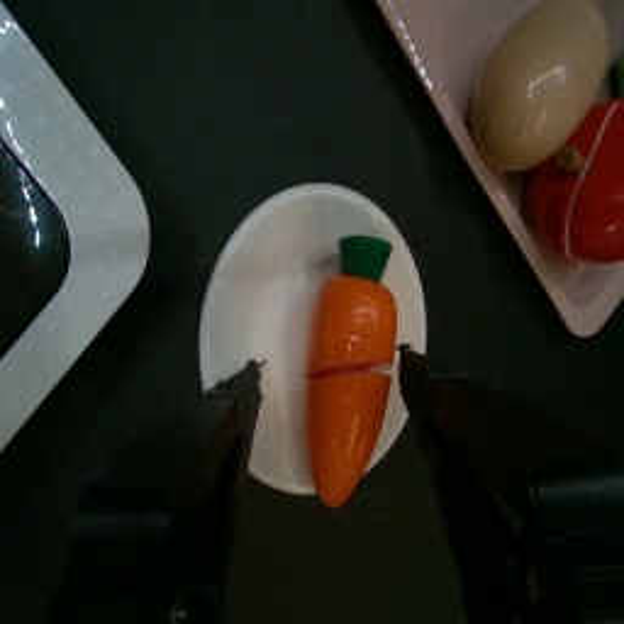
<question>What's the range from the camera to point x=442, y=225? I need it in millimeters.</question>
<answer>187 mm</answer>
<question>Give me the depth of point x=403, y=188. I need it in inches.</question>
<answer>7.1 in</answer>
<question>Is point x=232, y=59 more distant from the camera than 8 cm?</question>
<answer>yes</answer>
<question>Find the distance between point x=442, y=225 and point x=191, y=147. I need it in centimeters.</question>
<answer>11.9 cm</answer>
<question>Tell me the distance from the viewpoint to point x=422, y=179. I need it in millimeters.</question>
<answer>183 mm</answer>
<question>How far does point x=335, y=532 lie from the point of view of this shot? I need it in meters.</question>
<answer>0.184 m</answer>
